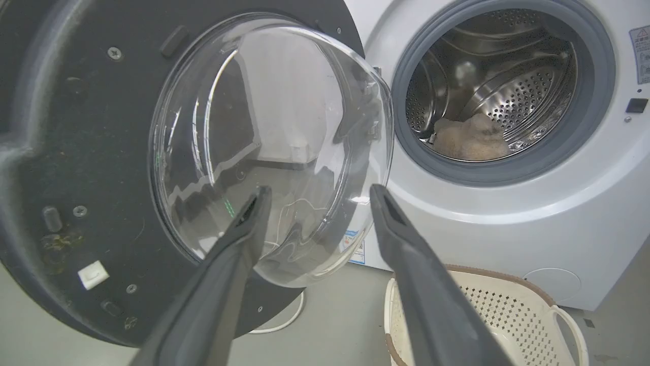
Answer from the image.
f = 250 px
> What is the depth value of the surface at column 380, row 280? Reply in plain English.
The surface at column 380, row 280 sits about 70.2 centimetres away.
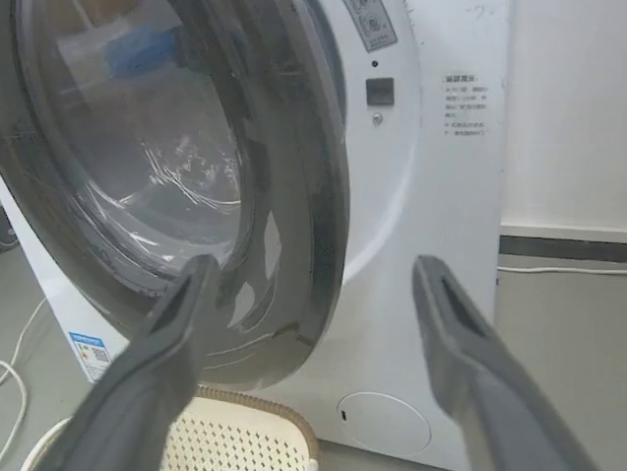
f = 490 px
> What is the depth value of the surface at column 613, row 61? Reply in plain English.
The surface at column 613, row 61 sits about 77.9 centimetres away.
